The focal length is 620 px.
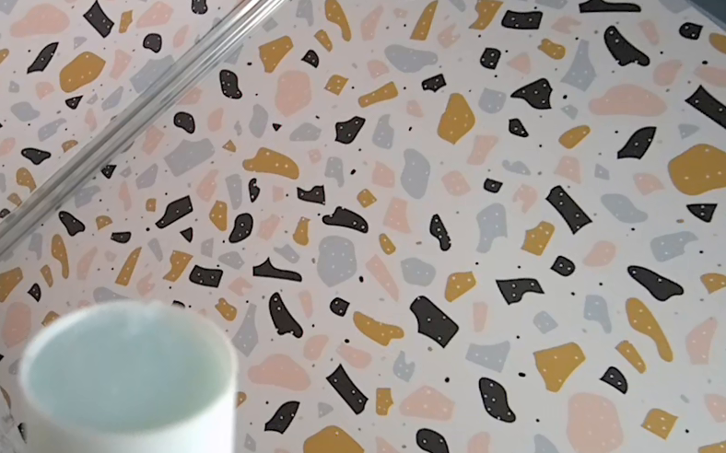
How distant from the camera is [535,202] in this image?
827 mm

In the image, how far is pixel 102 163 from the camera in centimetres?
83.5

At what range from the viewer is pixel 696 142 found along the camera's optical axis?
848mm

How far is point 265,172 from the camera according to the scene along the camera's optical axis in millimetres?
839

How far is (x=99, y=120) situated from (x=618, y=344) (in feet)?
2.180

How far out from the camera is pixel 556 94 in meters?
0.861

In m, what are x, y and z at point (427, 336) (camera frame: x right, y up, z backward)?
(0.062, -0.120, -0.783)

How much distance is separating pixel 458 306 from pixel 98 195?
0.492 meters

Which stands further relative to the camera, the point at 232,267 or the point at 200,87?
the point at 200,87

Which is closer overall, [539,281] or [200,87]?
[539,281]

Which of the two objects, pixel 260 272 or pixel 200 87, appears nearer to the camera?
pixel 260 272

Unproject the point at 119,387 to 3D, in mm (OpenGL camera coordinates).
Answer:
(-24, -15, -57)

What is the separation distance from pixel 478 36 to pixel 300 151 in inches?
10.06

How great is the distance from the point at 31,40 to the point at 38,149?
17.1cm

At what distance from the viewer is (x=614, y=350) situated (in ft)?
2.565

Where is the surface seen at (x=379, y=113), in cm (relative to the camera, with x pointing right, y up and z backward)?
(1.0, 13.5, -85.5)

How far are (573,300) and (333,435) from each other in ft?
0.968

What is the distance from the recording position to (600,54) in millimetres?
875

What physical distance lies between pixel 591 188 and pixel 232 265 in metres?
0.417

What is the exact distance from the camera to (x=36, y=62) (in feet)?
2.174

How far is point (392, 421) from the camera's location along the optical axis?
0.756m
